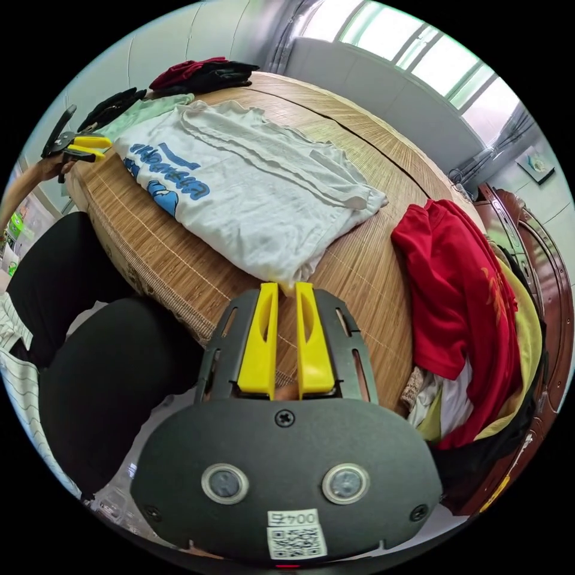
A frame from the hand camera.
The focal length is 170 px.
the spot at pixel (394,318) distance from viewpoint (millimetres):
274
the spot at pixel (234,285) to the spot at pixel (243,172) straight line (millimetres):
229
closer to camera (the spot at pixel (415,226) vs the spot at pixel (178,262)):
spot at pixel (178,262)
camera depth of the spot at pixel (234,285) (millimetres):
214
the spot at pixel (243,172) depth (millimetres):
271
